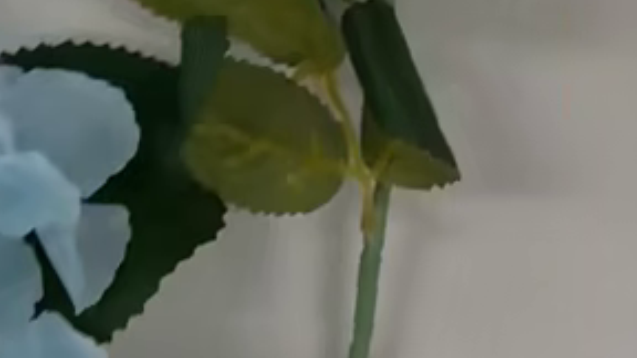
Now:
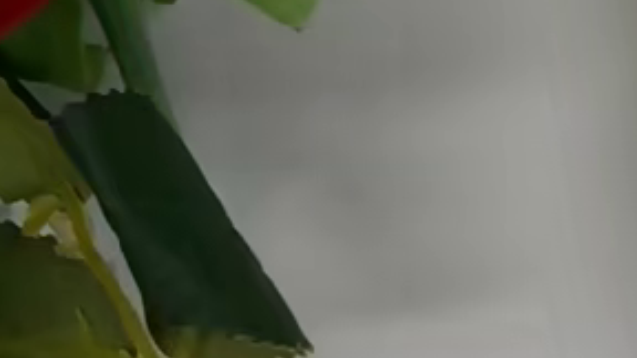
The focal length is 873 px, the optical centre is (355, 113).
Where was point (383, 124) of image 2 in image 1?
[523, 58]
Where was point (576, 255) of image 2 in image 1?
[634, 171]
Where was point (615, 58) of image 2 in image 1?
out of view
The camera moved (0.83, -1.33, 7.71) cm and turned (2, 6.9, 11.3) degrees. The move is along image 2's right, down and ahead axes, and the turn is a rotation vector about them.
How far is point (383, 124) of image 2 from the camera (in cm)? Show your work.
Same point in image 1: (523, 58)
Lens distortion: small
Corrected for the turn = (523, 58) rotated by (-2, -6.9, -11.3) degrees = (406, 68)
Parallax in y = 68 - 124 = -56 px
Pixels from centre = 68 - 113 = -45 px
Depth = (focal length * move down - pixels from centre * move ahead) / parallax = (873 * (-1.33) - (-45) * 7.71) / (-56) = (-1161.09 - (-346.95)) / (-56) = -814.14 / (-56) = 14.5 cm
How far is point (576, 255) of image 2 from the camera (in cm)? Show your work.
Same point in image 1: (634, 171)
Lens distortion: small
Corrected for the turn = (634, 171) rotated by (-2, -6.9, -11.3) degrees = (532, 155)
Parallax in y = 155 - 255 = -100 px
Pixels from centre = 155 - 113 = 42 px
Depth = (focal length * move down - pixels from centre * move ahead) / parallax = (873 * (-1.33) - 42 * 7.71) / (-100) = (-1161.09 - 323.82) / (-100) = -1484.91 / (-100) = 14.8 cm
